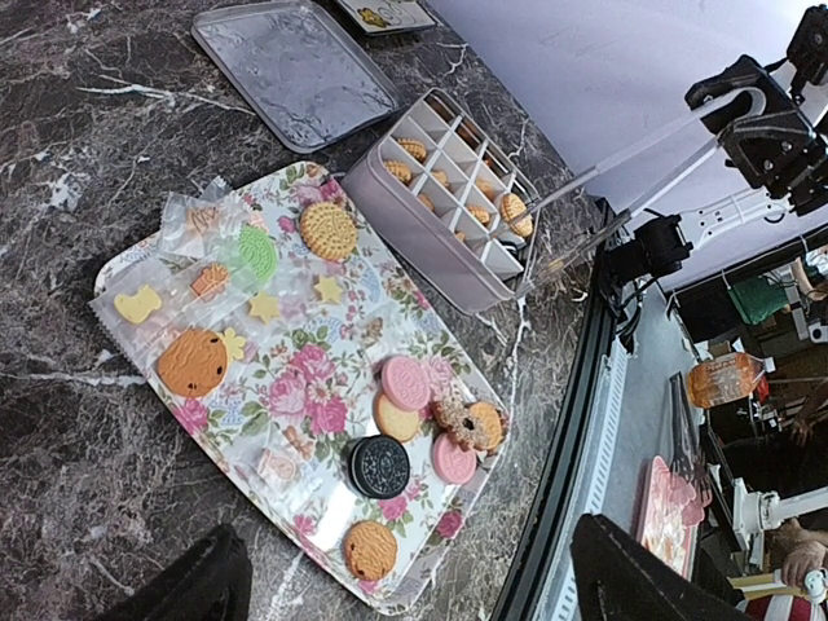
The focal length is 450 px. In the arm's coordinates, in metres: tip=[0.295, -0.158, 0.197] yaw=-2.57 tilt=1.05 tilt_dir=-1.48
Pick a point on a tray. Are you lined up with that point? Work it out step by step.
Tray: at (246, 410)
Going straight down, the gripper lands at: (212, 519)
Error right in the picture ≈ 0.015 m
Error up in the picture ≈ 0.069 m
Picture right, in the arm's axes = (cos(yaw), sin(yaw)) = (cos(-2.57), sin(-2.57)) = (-0.841, -0.541)
Picture up, in the arm's axes = (-sin(yaw), cos(yaw)) = (0.541, -0.841)
Move = error right × picture right + error up × picture up = 0.015 × (-0.841, -0.541) + 0.069 × (0.541, -0.841) = (0.025, -0.066) m
Target = tip + move = (0.295, -0.158) + (0.025, -0.066) = (0.320, -0.224) m
Length of the move = √(0.025² + (-0.066)²) = 0.071 m
Lined up (within 0.02 m)? 0.071 ≥ 0.02, so no
